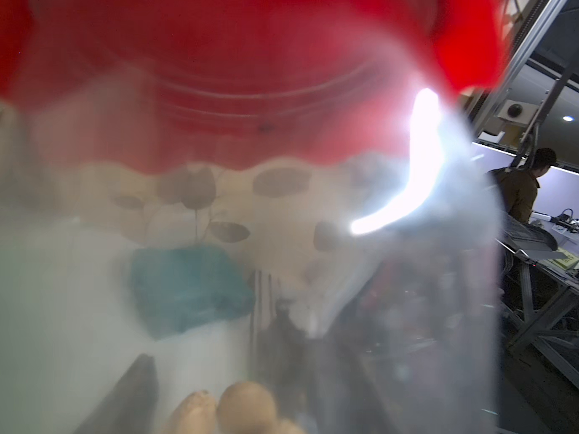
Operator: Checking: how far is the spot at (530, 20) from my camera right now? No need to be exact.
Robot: Approx. 59 cm
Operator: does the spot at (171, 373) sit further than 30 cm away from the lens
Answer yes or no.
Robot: No
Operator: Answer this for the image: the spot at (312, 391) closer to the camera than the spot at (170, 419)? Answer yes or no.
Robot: No
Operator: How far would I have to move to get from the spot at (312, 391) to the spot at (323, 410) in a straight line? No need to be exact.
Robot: Approx. 11 cm
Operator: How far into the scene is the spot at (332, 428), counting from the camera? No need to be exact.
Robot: Approx. 7 cm
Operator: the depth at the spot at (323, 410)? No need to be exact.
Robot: Approx. 8 cm
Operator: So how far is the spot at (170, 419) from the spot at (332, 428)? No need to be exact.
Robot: Approx. 4 cm
